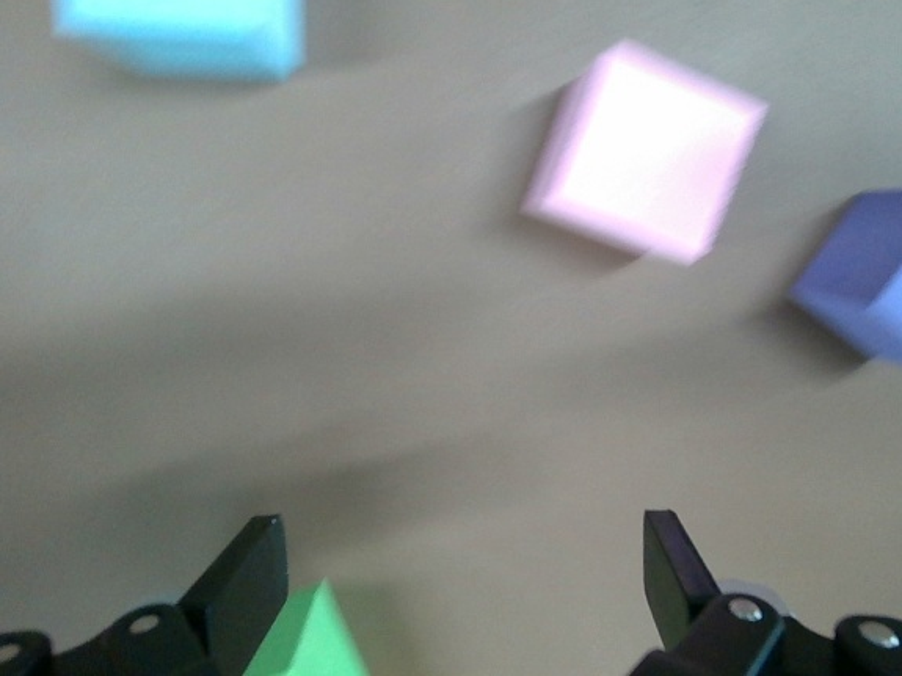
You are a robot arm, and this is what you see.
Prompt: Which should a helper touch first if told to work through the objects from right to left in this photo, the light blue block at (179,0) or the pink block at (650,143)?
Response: the pink block

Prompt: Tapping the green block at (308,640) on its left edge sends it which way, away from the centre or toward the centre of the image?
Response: toward the centre

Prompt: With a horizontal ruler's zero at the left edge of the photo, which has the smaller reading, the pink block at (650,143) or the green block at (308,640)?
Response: the green block

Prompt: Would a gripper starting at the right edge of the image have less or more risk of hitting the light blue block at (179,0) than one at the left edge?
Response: less

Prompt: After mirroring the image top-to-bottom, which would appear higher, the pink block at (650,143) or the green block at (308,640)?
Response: the green block

